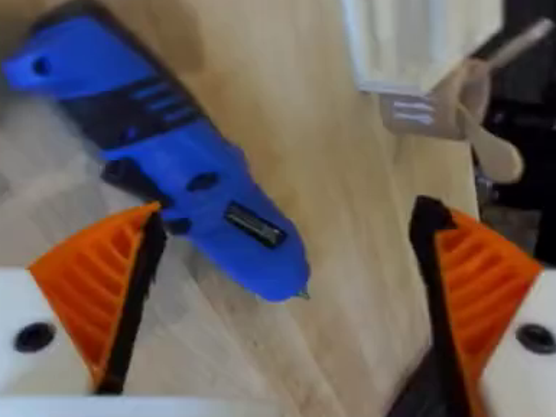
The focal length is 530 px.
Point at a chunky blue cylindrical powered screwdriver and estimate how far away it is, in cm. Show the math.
Position in the image: (159, 170)
Opposite edges: (135, 194), (210, 120)
Size in the image = sqrt((210 - 135)^2 + (194 - 120)^2) = 105 px
Actual size ≈ 4.6 cm
Depth = focal length * actual size / size in the image = 530 * 4.6 / 105 = 23.2 cm
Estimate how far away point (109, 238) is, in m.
0.16
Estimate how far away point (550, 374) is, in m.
0.11
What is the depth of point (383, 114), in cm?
41.2
